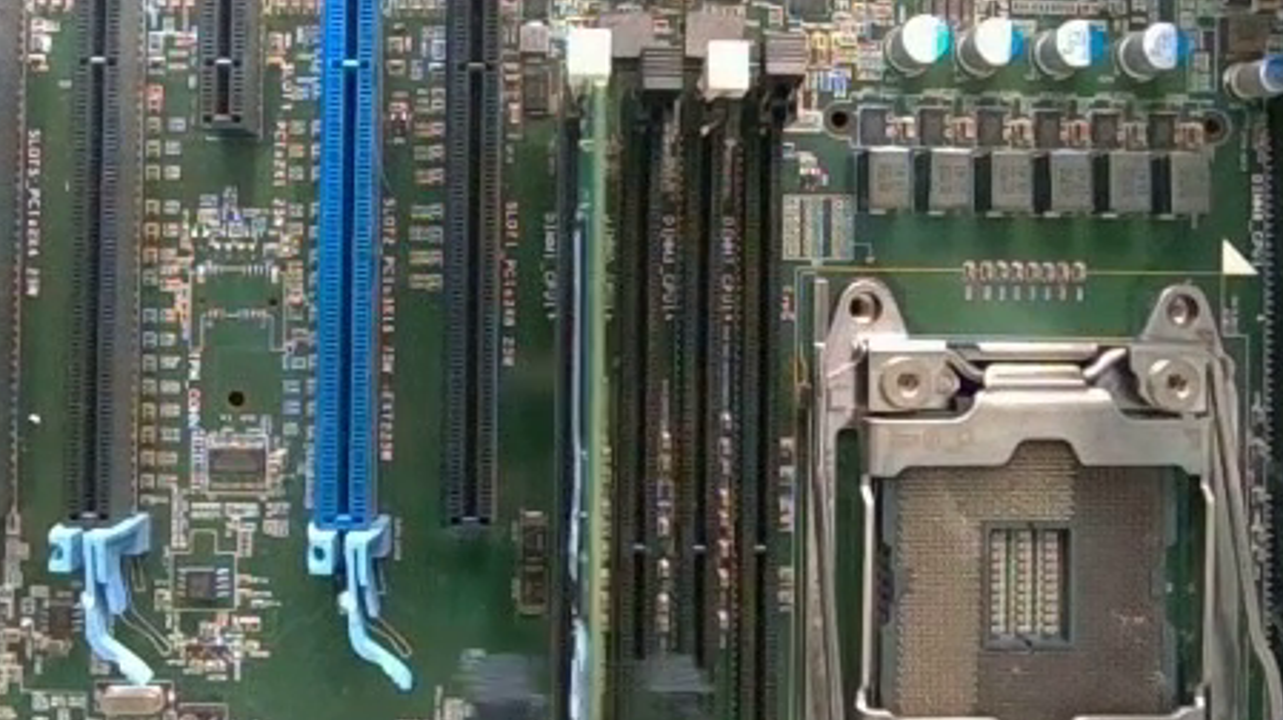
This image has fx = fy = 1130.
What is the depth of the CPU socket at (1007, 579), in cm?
19.5
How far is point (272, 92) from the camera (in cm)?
19.5
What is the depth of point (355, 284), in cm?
18.7
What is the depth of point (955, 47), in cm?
19.8
